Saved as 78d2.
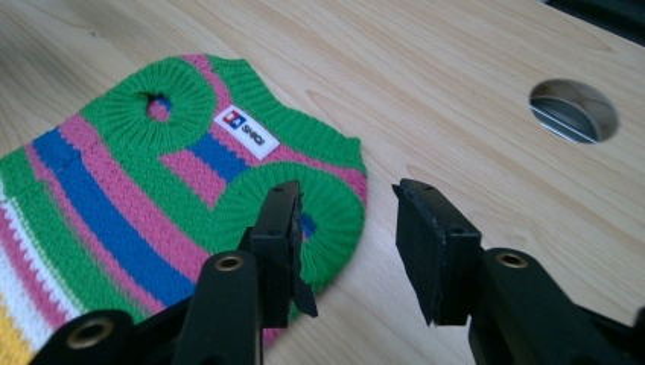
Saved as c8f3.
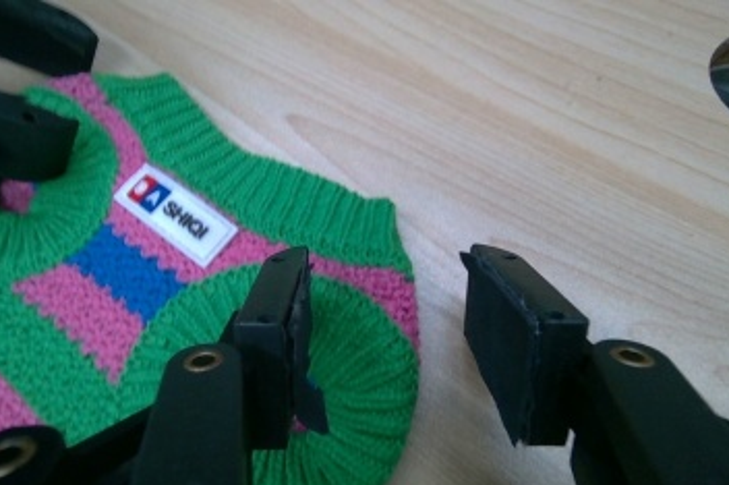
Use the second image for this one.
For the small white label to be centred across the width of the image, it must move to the right.
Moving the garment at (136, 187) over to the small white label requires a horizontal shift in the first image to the right.
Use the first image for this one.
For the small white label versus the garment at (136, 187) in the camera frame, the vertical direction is up.
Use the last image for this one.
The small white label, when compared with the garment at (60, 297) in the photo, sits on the right.
